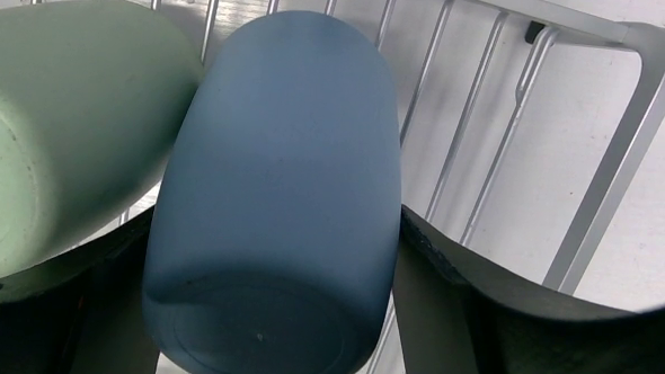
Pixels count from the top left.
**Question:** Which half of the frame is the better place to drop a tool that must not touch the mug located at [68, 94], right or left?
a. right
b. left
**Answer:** a

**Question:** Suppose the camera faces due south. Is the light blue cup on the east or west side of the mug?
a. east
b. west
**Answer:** b

